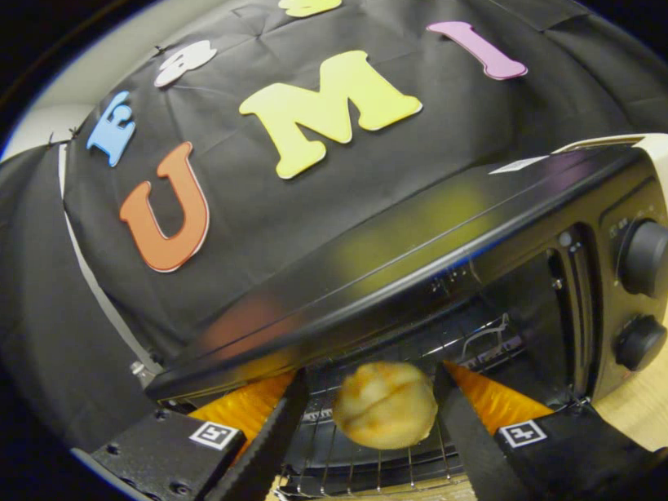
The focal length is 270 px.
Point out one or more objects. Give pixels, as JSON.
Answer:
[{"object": "toaster oven", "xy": [415, 238]}, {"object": "bun", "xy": [385, 405]}]

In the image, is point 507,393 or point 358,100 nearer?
point 507,393

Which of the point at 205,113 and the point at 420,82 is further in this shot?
the point at 205,113

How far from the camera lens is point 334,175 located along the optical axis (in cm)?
48.2

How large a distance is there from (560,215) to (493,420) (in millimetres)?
91

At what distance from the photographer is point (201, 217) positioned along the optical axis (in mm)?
537

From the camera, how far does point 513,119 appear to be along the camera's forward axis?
0.41m

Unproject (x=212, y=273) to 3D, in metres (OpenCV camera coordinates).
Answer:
(-0.265, 0.052, 0.536)

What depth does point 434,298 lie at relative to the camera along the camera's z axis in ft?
0.27

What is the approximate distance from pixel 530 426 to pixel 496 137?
21.87 inches

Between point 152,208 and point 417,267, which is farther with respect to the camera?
point 152,208

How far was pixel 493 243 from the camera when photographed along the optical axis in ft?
0.25

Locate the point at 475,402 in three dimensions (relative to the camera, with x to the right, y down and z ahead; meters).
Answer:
(0.056, 0.071, 0.081)

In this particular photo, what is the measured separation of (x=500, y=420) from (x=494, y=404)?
0.041 ft

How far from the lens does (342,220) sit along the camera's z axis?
1.574 ft

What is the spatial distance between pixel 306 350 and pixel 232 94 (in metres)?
0.72

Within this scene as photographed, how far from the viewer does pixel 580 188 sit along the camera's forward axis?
6.6 centimetres

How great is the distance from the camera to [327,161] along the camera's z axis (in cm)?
48.5
